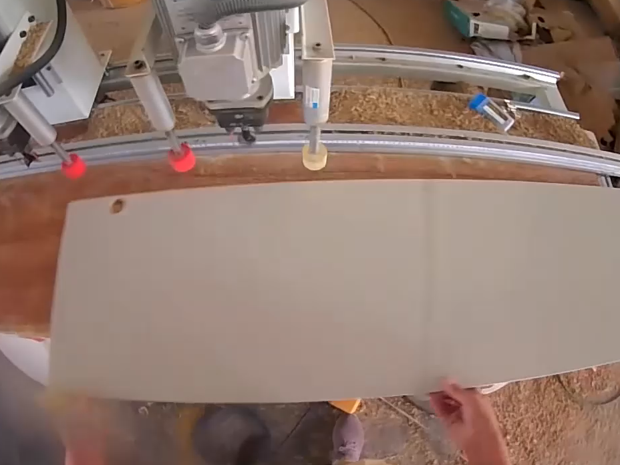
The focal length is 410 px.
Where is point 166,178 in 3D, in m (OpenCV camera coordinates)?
(-0.272, -0.107, 0.749)

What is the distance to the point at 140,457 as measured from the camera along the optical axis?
1.157m

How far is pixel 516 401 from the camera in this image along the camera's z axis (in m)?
1.277

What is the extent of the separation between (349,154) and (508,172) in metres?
0.331

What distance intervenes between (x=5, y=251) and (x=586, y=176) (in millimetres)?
1280

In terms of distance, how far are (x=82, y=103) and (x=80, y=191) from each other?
0.192 m

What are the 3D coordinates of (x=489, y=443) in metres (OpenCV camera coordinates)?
(0.257, 0.282, 0.475)

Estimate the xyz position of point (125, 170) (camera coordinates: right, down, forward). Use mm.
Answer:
(-364, -131, 752)

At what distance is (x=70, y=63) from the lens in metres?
0.684

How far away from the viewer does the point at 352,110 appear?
0.782 m

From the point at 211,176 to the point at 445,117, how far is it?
482 mm

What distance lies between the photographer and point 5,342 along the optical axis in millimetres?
710

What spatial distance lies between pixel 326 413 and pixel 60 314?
3.101 feet

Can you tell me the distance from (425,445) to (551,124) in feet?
3.501

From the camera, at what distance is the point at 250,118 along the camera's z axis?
59.4cm

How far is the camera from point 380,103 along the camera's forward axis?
2.587 ft

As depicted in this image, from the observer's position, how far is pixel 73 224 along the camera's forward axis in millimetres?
674

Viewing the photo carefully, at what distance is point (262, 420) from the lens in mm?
1315
